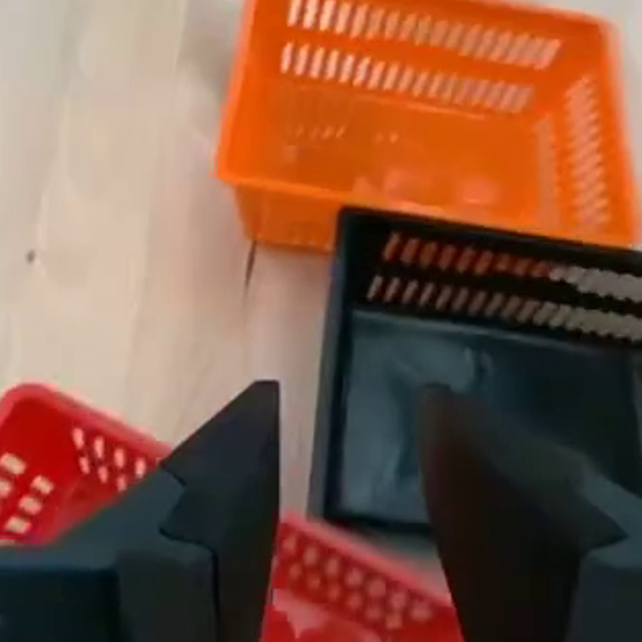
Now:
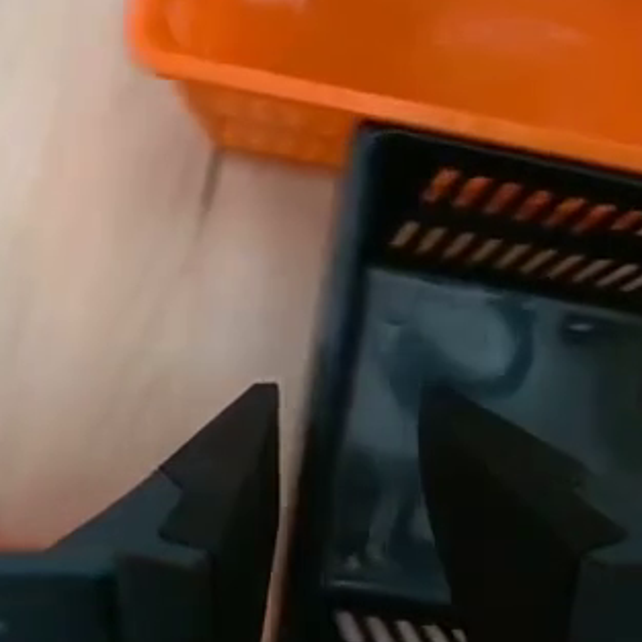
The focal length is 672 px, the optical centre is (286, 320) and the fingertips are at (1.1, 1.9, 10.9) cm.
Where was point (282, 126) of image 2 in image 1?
[295, 222]
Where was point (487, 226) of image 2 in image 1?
[424, 274]
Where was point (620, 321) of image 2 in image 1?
[522, 340]
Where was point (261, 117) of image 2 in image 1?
[283, 217]
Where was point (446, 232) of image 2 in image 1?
[400, 281]
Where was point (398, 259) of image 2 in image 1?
[374, 304]
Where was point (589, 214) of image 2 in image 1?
[481, 259]
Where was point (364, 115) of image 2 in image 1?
[344, 204]
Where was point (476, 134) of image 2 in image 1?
[413, 211]
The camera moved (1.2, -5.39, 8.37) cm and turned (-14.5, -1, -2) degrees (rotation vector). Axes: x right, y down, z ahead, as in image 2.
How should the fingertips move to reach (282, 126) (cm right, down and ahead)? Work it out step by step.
In image 1: (295, 222)
Lens distortion: small
Without the rotation = (295, 222) rotated by (14.5, 1, 2) degrees = (315, 38)
Shift in y = 38 − 126 = -88 px
Pixels from centre = 38 − 320 = -282 px
Depth = (focal length × move down − pixels from centre × move ahead) ÷ shift = (672 × (-5.39) − (-282) × 8.37) ÷ (-88) = (-3622.08 − (-2360.34)) ÷ (-88) = -1261.74 ÷ (-88) = 14.3 cm
Right of the camera = (x − centre x) × depth ÷ focal length = (282 − 286) × 14.3 ÷ 672 = -0.1 cm
Down from the camera = (y − centre y) × depth ÷ focal length = (126 − 320) × 14.3 ÷ 672 = -4.1 cm
From the fingertips = (right, down, depth) − fingertips = (-0.1, -4.1, 14.3) − (1.1, 1.9, 10.9) = (-1.2, -6.0, 3.4) cm
Between the fingers? no
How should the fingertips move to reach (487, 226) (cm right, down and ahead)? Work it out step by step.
In image 1: (424, 274)
Lens distortion: small
Without the rotation = (424, 274) rotated by (14.5, 1, 2) degrees = (448, 101)
Shift in y = 101 − 226 = -125 px
Pixels from centre = 101 − 320 = -219 px
Depth = (focal length × move down − pixels from centre × move ahead) ÷ shift = (672 × (-5.39) − (-219) × 8.37) ÷ (-125) = (-3622.08 − (-1833.03)) ÷ (-125) = -1789.05 ÷ (-125) = 14.3 cm
Right of the camera = (x − centre x) × depth ÷ focal length = (487 − 286) × 14.3 ÷ 672 = 4.3 cm
Down from the camera = (y − centre y) × depth ÷ focal length = (226 − 320) × 14.3 ÷ 672 = -2.0 cm
From the fingertips = (right, down, depth) − fingertips = (4.3, -2.0, 14.3) − (1.1, 1.9, 10.9) = (3.2, -3.9, 3.4) cm
Between the fingers? no
